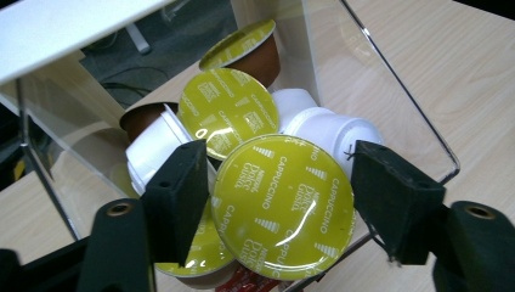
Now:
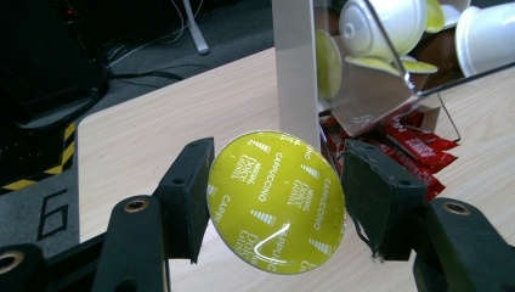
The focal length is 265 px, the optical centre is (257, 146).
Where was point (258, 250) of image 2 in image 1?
moved
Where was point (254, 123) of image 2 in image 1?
hidden
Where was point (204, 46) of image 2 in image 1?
[144, 45]
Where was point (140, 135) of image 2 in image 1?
[42, 222]
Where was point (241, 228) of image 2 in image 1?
moved
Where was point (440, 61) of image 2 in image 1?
hidden
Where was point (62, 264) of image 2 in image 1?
on the gripper
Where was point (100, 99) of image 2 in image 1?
hidden
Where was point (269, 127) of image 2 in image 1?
hidden
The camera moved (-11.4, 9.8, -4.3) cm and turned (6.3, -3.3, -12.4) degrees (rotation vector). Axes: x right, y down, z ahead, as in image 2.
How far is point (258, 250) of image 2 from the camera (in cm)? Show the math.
Match in image 1: it moved, so can't triangulate
Depth by eye ≈ 8.3 cm
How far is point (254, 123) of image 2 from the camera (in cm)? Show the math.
Match in image 1: hidden, so can't triangulate
Depth by eye ≈ 40.1 cm
